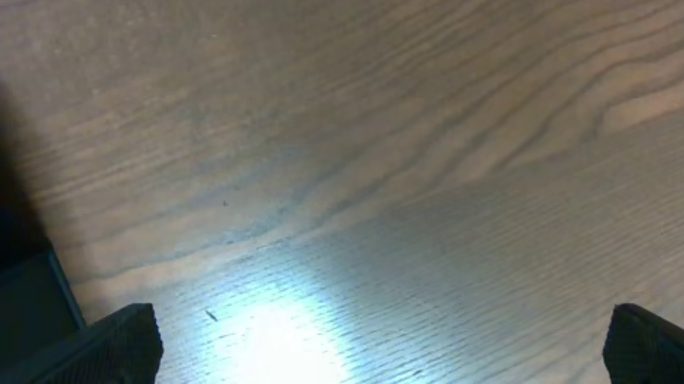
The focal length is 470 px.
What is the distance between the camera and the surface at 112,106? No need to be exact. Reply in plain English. Roughly 30 centimeters from the viewpoint.
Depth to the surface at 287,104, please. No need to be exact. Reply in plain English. It's 30 centimeters away.
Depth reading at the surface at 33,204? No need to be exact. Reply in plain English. Roughly 31 centimeters.
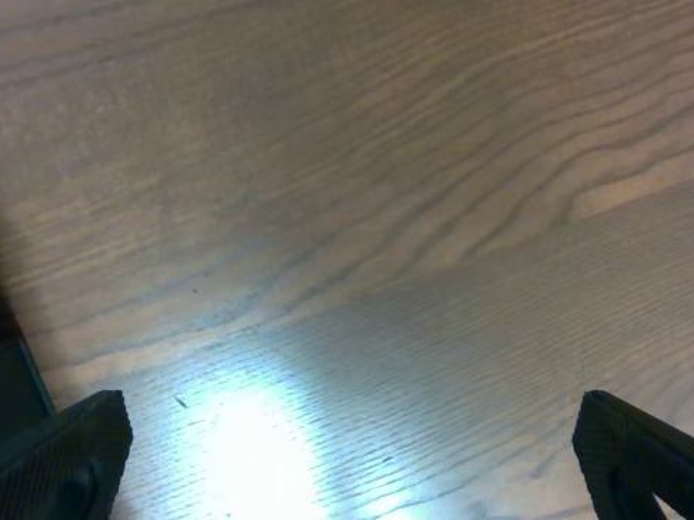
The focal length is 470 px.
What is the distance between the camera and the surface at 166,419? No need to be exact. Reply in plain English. Roughly 32 centimeters from the viewpoint.
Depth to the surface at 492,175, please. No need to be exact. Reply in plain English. It's 31 centimeters away.
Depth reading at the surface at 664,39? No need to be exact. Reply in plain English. Roughly 31 centimeters.
